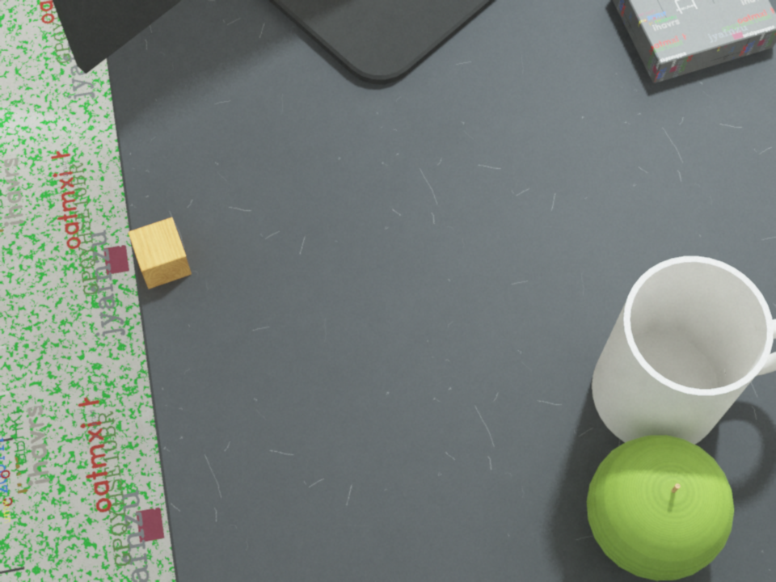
Estimate how far from the lens the block at 159,253 is. A rough figure will do. Don't use digits.
Answer:
Seven hundred ninety-nine millimetres
Depth estimate for the point at 124,255, please. A rough figure will do. Don't use digits.
Answer:
One thousand six hundred nine millimetres
Is the distance from the camera to the point at 311,63 smaller than the distance from the camera to the point at 414,555?
Answer:
No
How far into the scene is the point at 379,84, counting from the camera? A rough figure will do. Don't use digits.
Answer:
Eight hundred seventy-nine millimetres
Camera-wise, the point at 381,180 or the point at 12,99, which is closer?
Answer:
The point at 381,180
Report the depth value at the point at 733,45. A rough figure will do. Don't use digits.
Answer:
Eight hundred seventy-one millimetres
